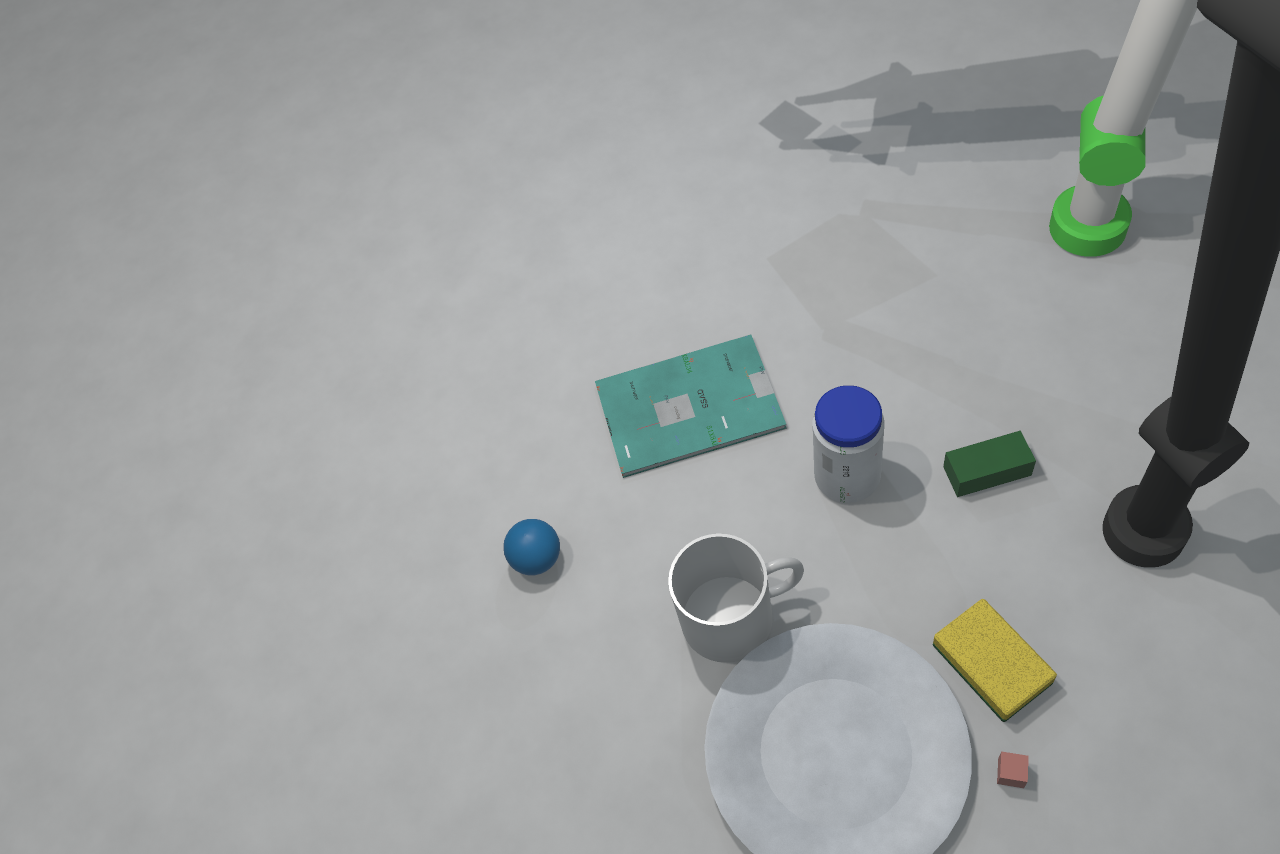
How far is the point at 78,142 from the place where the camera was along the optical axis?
161.1 centimetres

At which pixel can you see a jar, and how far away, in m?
(848,443), 1.047 m

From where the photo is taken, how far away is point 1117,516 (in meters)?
1.06

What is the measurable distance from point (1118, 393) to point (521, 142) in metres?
0.79

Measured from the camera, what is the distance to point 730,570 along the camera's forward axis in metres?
1.11

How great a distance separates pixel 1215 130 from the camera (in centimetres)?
132.4

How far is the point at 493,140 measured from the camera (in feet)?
4.89

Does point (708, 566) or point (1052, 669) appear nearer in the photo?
point (1052, 669)

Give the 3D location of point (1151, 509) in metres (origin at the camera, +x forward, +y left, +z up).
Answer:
(1.010, -0.453, -0.073)

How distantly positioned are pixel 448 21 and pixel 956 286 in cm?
83.6

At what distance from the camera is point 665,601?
1.12 metres

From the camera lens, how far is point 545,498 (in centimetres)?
120.4

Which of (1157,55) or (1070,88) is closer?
(1157,55)

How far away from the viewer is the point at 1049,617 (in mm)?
1060

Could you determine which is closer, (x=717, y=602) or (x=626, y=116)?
(x=717, y=602)

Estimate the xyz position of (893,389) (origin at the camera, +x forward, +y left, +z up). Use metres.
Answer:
(1.209, -0.269, 0.040)

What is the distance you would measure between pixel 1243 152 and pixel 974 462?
0.57 m

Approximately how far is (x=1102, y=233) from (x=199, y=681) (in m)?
1.06

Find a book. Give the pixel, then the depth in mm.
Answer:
(689, 405), 1225 mm
